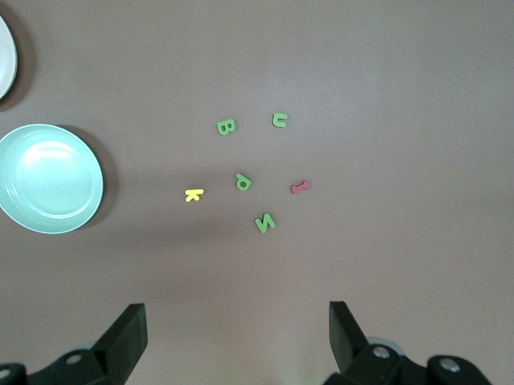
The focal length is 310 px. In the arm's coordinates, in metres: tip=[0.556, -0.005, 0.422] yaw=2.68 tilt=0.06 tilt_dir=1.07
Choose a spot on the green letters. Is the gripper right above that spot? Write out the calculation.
Green letters: pixel (242, 182)
Where the gripper would land: (251, 185)
Gap right in the picture: about -0.015 m
Gap up in the picture: about 0.007 m
Picture right, in the arm's axes = (cos(yaw), sin(yaw)) = (cos(2.68), sin(2.68)) = (-0.895, 0.445)
Picture up, in the arm's axes = (-sin(yaw), cos(yaw)) = (-0.445, -0.895)
Move = gap right * picture right + gap up * picture up = -0.015 * (-0.895, 0.445) + 0.007 * (-0.445, -0.895) = (0.010, -0.013) m
Target = tip + move = (0.556, -0.005) + (0.010, -0.013) = (0.566, -0.018) m
Distance to move = sqrt(0.010^2 + (-0.013)^2) = 0.016 m
Lined up (within 0.02 m)? 0.016 < 0.02, so yes
